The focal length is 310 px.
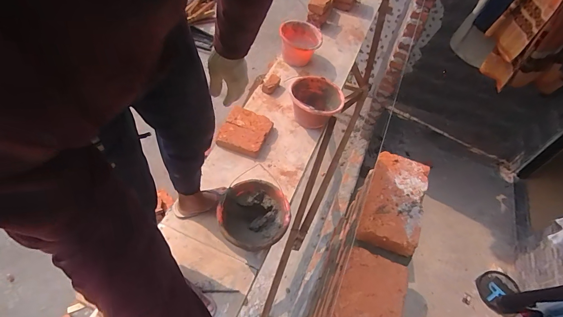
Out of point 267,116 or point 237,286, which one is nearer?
point 237,286

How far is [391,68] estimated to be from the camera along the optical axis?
217.0 centimetres

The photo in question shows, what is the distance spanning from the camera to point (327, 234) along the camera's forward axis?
2.21m

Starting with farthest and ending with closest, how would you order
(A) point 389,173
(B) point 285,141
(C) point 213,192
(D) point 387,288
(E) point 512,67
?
(E) point 512,67
(B) point 285,141
(C) point 213,192
(A) point 389,173
(D) point 387,288

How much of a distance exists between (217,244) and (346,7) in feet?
5.91

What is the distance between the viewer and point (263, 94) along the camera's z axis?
1.57 metres

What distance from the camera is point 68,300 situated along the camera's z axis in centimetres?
204.9

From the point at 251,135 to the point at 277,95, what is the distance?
32.9 centimetres

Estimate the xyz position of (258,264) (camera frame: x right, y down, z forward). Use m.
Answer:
(-0.082, 0.380, 1.112)

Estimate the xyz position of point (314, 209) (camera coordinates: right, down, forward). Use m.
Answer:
(0.177, 0.273, 1.660)

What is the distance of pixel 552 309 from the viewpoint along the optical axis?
1156mm

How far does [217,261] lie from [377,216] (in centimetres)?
69.5

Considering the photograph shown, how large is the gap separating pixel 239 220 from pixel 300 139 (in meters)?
0.52

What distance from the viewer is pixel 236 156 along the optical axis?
133.6 cm

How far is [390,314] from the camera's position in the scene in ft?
1.55

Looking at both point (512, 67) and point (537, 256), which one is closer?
point (512, 67)

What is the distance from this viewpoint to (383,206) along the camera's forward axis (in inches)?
22.98

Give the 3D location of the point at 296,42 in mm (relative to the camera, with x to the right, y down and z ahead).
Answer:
(83, -643, 1730)

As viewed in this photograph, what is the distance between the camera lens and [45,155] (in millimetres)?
207

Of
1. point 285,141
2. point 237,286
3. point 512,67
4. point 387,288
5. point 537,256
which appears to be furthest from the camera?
point 537,256

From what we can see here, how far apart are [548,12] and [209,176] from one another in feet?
6.38

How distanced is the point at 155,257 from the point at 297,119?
1222 millimetres

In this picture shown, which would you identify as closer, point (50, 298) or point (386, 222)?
point (386, 222)
